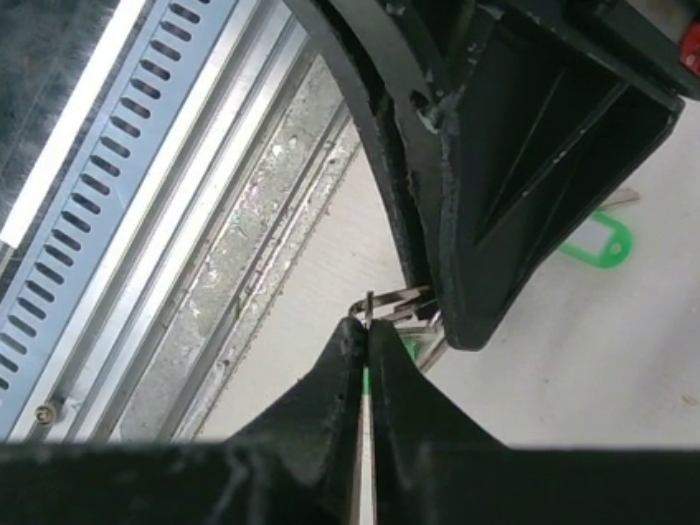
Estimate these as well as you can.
the spot at (283, 430) camera distance (cm): 8
estimated depth of the spot at (517, 425) (cm): 30
depth reading for the spot at (420, 20) (cm): 10
the spot at (375, 189) distance to camera (cm): 31
